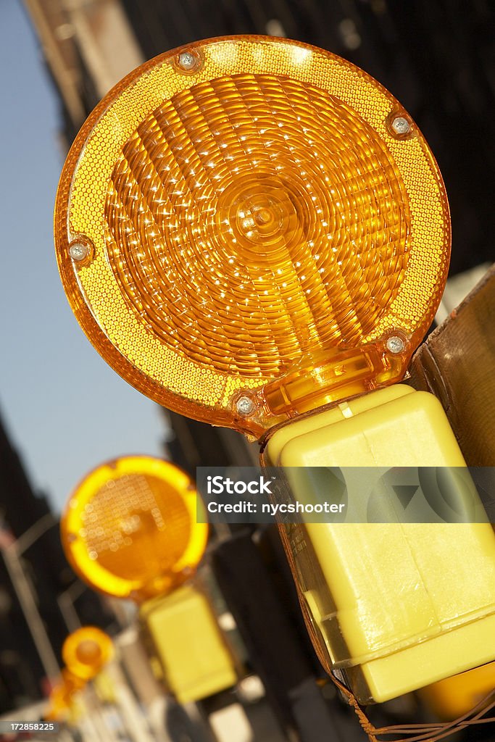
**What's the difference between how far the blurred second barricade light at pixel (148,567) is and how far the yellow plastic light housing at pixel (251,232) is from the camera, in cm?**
75.3cm

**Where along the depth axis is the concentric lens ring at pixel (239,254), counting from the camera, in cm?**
73.4cm

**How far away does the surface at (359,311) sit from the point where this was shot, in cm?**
75.0cm

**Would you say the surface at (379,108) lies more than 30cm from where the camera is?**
Yep

